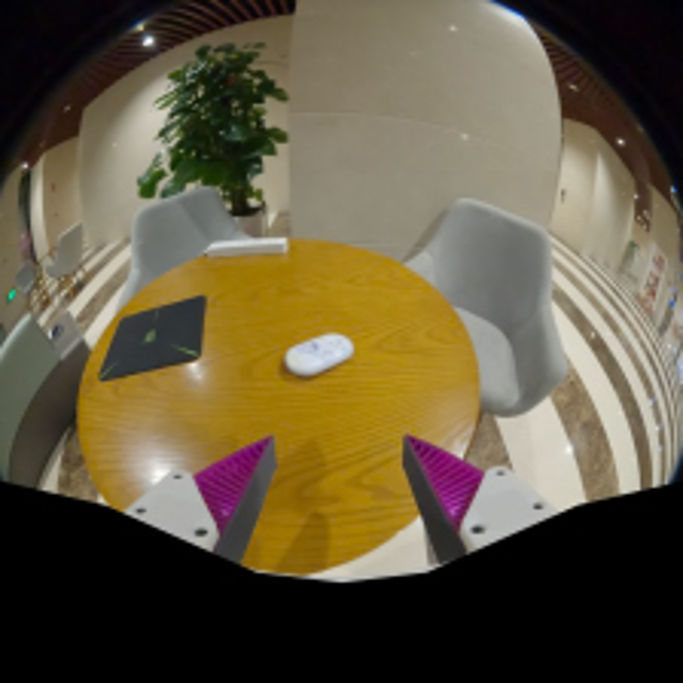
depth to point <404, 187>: 1.008 m
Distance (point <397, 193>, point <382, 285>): 0.701 m
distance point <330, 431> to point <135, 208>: 4.704 m
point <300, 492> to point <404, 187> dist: 1.166 m
